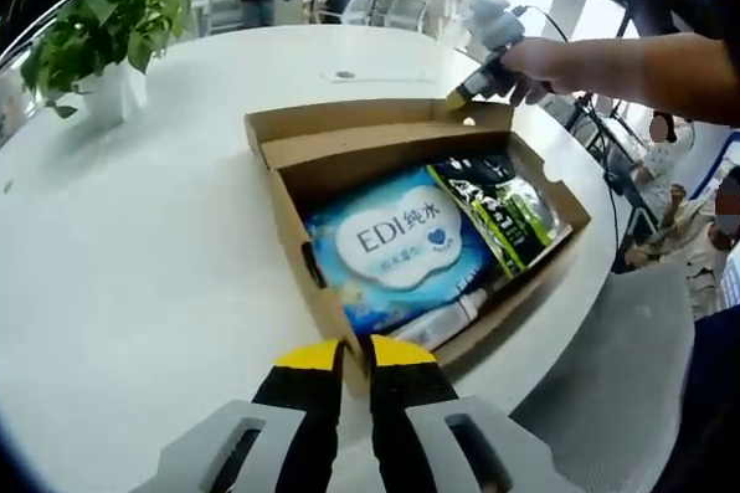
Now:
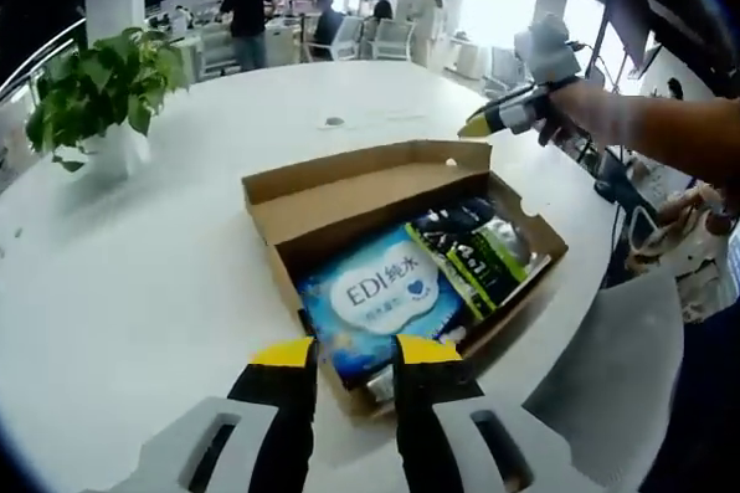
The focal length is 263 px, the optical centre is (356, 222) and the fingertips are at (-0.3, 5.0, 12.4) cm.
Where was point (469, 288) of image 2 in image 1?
[497, 243]
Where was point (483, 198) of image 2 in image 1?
[504, 156]
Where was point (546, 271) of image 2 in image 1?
[569, 240]
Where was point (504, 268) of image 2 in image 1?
[530, 229]
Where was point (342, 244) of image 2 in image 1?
[353, 183]
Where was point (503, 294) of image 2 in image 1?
[530, 256]
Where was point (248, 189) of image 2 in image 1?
[254, 125]
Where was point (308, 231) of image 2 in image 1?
[319, 158]
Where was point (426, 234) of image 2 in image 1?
[449, 180]
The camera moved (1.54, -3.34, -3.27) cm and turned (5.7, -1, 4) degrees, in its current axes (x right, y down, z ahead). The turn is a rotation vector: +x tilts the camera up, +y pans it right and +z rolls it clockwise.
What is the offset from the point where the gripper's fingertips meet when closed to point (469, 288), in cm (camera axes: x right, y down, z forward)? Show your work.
In image 1: (497, 243)
Lens distortion: too large to triangulate
Estimated depth ≈ 22.1 cm
Right of the camera ≈ 10.4 cm
Down from the camera ≈ 6.1 cm
From the fingertips = (right, down, depth) - fingertips = (10.4, 6.1, 22.1) - (-0.3, 5.0, 12.4) = (10.7, 1.1, 9.7) cm
Would the fingertips close on that exact spot? no
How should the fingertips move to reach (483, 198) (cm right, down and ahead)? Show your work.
In image 1: (504, 156)
Lens distortion: too large to triangulate
Estimated depth ≈ 31.6 cm
Right of the camera ≈ 16.7 cm
Down from the camera ≈ -3.2 cm
From the fingertips = (right, down, depth) - fingertips = (16.7, -3.2, 31.6) - (-0.3, 5.0, 12.4) = (17.0, -8.2, 19.2) cm
Would the fingertips close on that exact spot? no
